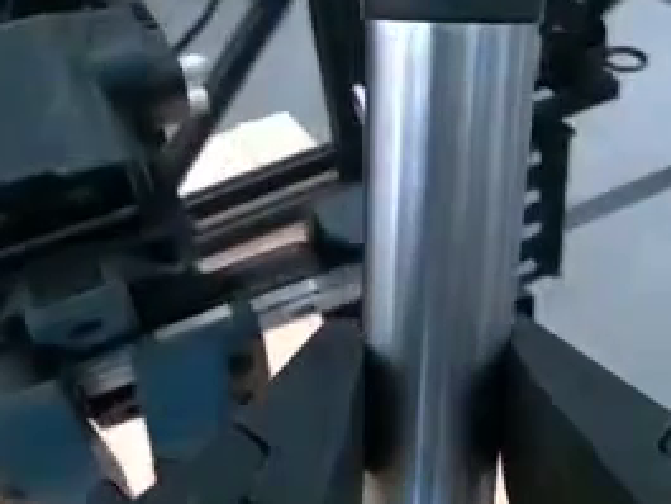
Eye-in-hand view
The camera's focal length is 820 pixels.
Operator: What's the depth of the point at column 533, row 492 in this frame in centimeters?
Robot: Roughly 8.5 centimetres.
Operator: distance from camera to the point at column 439, row 105 in centimeters?
Robot: It's about 8.6 centimetres away.
Operator: How far away does the point at column 459, row 44 sit from the point where this was shot in centimeters?
Robot: Approximately 8.5 centimetres.
Operator: Which is the more faraway one, the point at column 500, row 368 or the point at column 259, row 338?
Robot: Farther: the point at column 259, row 338
Operator: From where the camera stands, is the point at column 51, row 431 or the point at column 416, row 340 closer?
Robot: Should be the point at column 416, row 340.
